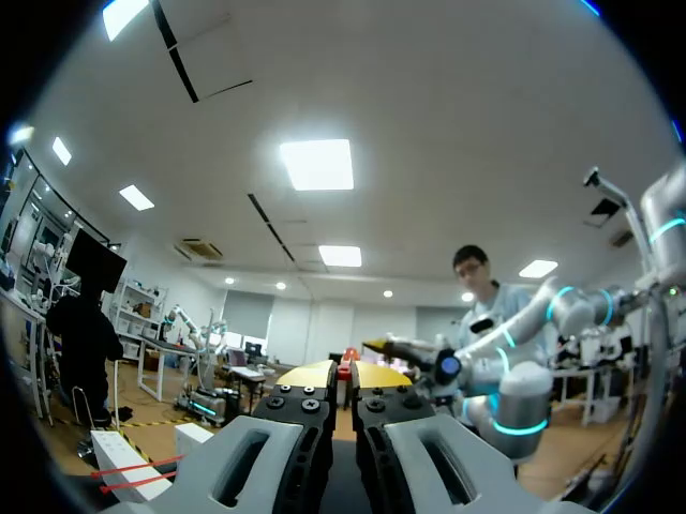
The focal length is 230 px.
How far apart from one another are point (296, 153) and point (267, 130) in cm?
33.4

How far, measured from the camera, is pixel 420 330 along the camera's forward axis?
476.3 cm

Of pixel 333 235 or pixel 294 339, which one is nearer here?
pixel 333 235

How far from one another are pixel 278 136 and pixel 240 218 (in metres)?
1.505

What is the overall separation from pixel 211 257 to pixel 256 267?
0.991m

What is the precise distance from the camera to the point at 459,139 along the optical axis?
1459mm

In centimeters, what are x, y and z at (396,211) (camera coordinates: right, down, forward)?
(53.4, -59.1, 244.1)

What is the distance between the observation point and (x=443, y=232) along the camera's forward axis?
2689 mm

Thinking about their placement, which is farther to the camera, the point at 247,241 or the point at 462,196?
the point at 247,241

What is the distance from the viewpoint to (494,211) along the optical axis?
2156 mm

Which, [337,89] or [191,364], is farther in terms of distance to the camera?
[191,364]

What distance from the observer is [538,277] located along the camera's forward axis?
3461 millimetres

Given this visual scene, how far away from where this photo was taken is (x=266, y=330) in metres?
4.912

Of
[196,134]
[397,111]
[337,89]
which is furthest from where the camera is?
[196,134]

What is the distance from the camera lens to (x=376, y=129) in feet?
4.972

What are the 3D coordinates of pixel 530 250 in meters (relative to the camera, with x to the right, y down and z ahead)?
(2.860, -0.230, 2.726)

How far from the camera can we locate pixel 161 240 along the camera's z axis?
3.434 metres

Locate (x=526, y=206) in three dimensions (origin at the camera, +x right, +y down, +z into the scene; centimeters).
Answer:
(204.3, -67.0, 194.0)

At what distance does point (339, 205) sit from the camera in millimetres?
2424

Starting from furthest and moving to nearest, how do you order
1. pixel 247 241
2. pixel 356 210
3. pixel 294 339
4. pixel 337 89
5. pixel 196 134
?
pixel 294 339 > pixel 247 241 > pixel 356 210 > pixel 196 134 > pixel 337 89

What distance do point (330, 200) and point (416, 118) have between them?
4.185 ft

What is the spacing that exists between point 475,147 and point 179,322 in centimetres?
595.0

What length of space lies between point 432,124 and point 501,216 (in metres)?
1.518
